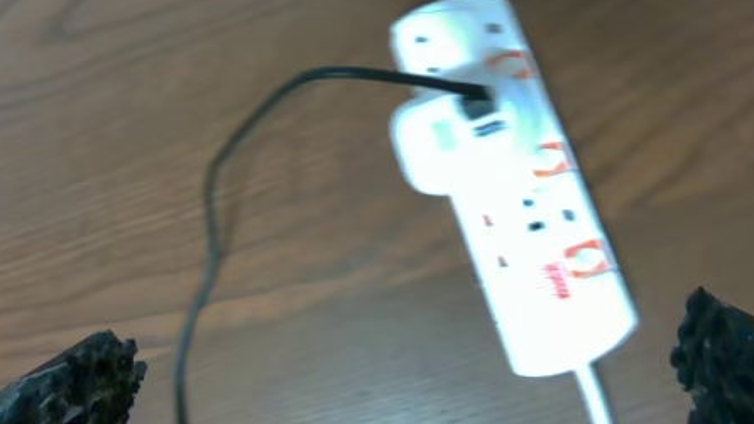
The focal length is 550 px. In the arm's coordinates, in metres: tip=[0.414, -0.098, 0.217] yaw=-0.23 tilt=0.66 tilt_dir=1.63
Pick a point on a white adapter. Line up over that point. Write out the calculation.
White adapter: at (482, 156)
Spot straight below the gripper: (470, 298)
Offset right in the image ≈ 0.012 m
Offset up in the image ≈ 0.071 m
Image right, in the arm's axes = (cos(yaw), sin(yaw)) = (cos(-0.23), sin(-0.23)) = (0.974, -0.228)
Image up, in the arm's axes = (-sin(yaw), cos(yaw)) = (0.228, 0.974)
Move = offset right · image right + offset up · image up = 0.012 · (0.974, -0.228) + 0.071 · (0.228, 0.974) = (0.028, 0.066) m
Goal = tip + move = (0.414, -0.098) + (0.028, 0.066) = (0.442, -0.032) m
Length of the move = √(0.028² + 0.066²) = 0.072 m
Lined up already (within 0.02 m)? 0.072 ≥ 0.02, so no
